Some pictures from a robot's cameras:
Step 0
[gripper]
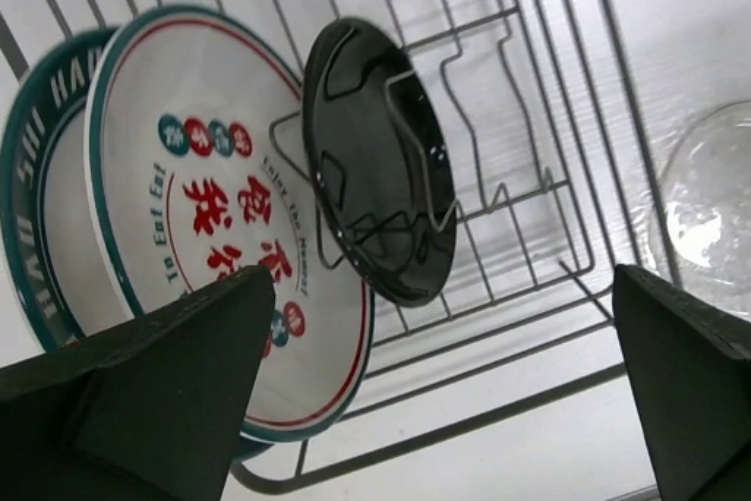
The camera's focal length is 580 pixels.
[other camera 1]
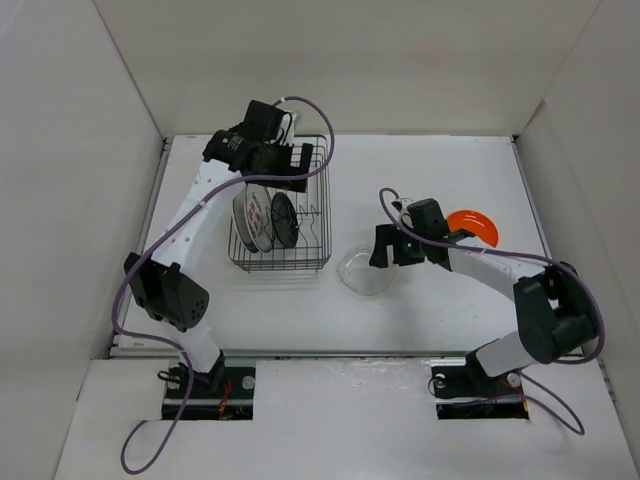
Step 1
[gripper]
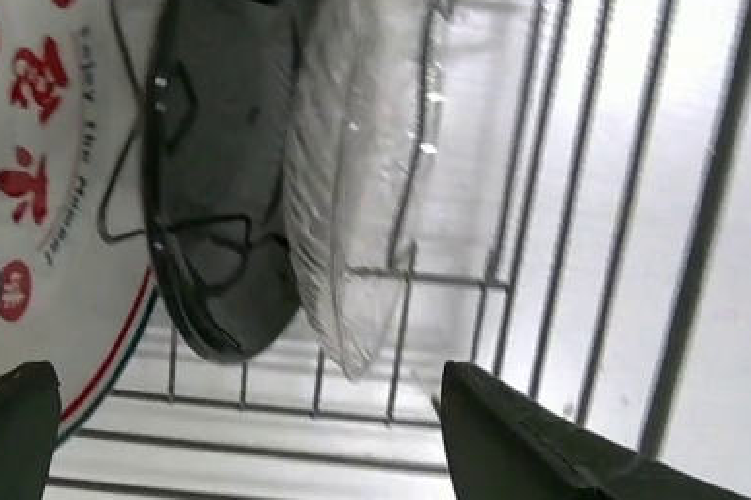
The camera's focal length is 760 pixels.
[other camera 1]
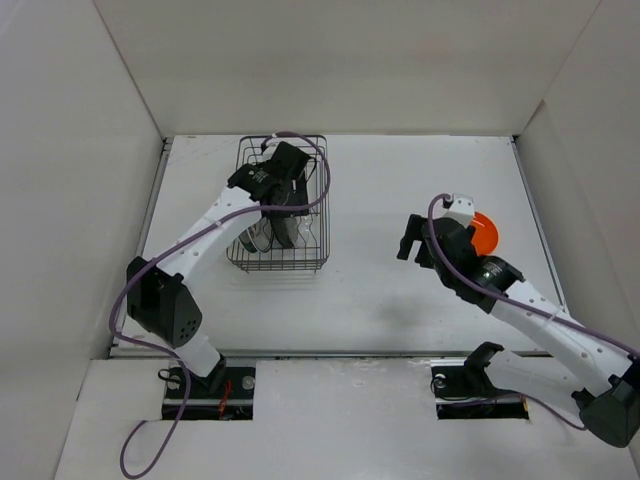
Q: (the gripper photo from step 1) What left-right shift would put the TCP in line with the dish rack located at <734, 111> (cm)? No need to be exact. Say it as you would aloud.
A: nineteen centimetres to the right
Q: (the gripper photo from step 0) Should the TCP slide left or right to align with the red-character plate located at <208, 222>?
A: left
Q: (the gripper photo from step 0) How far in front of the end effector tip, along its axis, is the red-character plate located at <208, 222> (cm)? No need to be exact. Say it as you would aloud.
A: seven centimetres
